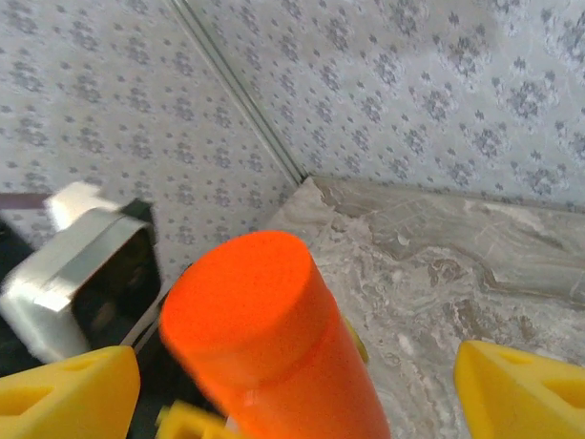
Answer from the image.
The distance between the lens and the point at (1, 301) is 113 mm.
The z-distance from the camera to the point at (3, 345) is 175 mm.
In this image, the depth of the bottle near (272, 335) is roughly 93 mm.
From the point at (1, 301) to the bottle near (272, 335) it is 87 mm.
The point at (3, 345) and the point at (445, 216) sit about 567 mm from each other.
The distance from the camera to the point at (160, 180) exceeds that to the point at (410, 206) by 106 mm.
By my estimate, the point at (565, 216) is 483 mm from the camera.
